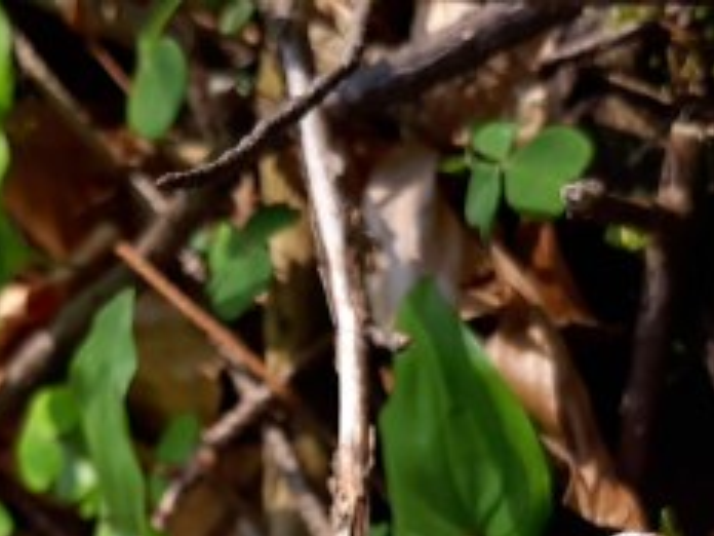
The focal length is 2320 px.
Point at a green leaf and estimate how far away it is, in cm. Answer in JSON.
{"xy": [472, 454], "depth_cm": 23.5}
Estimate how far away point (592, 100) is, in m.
0.256
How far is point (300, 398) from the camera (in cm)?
27.8
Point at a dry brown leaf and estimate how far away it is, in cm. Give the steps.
Location: (564, 417)
Endpoints: (506, 312), (623, 528)
Size in the image = √((623 - 506)² + (528 - 312)²) = 246 px
Real size ≈ 2.6 cm
Depth = focal length × real size / size in the image = 2320 × 2.6 / 246 = 24.5 cm
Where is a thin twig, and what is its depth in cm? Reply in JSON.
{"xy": [346, 469], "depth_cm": 22.9}
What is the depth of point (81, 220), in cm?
30.6
